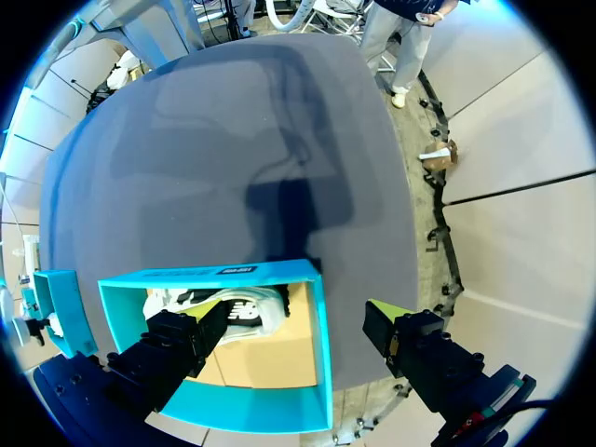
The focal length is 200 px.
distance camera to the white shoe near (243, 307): 29.5 cm
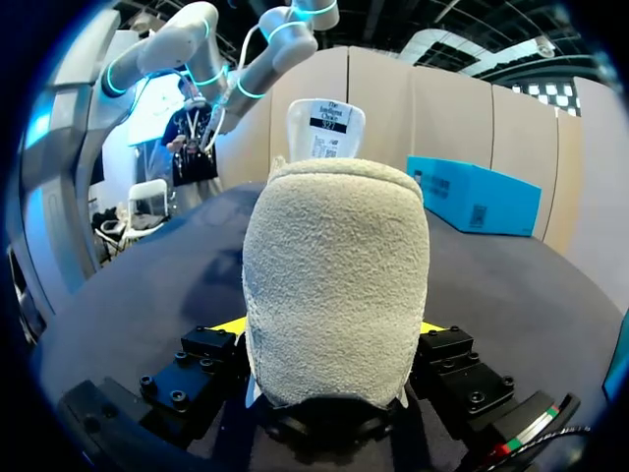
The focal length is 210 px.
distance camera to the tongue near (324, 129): 15.8 cm
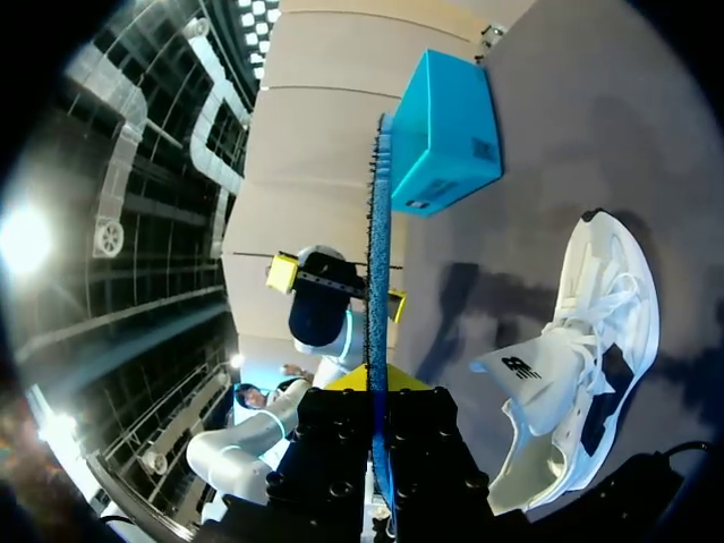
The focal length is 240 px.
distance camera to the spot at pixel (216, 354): 554.2 cm
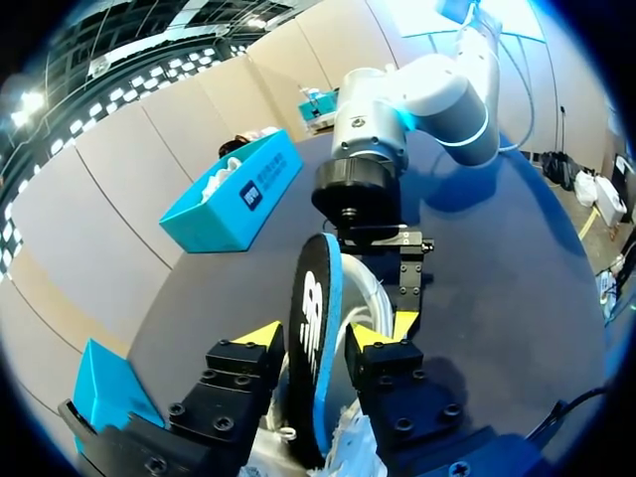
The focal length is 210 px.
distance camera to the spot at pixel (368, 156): 20.7 cm
